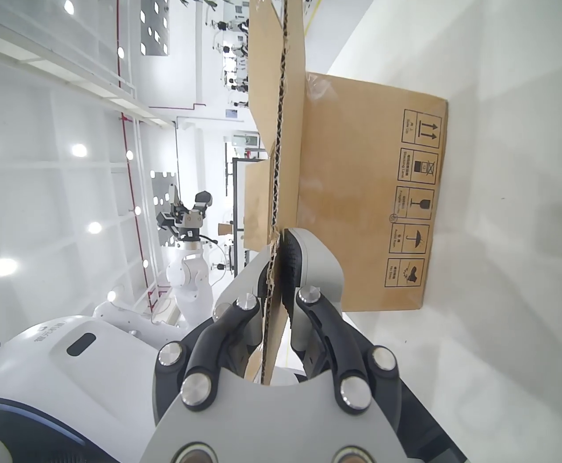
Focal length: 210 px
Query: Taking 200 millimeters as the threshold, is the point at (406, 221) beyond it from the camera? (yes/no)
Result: Yes.
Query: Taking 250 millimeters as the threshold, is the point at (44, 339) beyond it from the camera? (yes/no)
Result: Yes.
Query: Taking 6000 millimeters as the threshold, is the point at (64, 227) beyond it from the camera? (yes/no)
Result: No.
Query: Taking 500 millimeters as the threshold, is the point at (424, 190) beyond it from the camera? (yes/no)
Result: No.
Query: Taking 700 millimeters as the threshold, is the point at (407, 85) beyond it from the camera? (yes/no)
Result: No.
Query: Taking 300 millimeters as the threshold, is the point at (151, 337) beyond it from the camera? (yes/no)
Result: Yes.
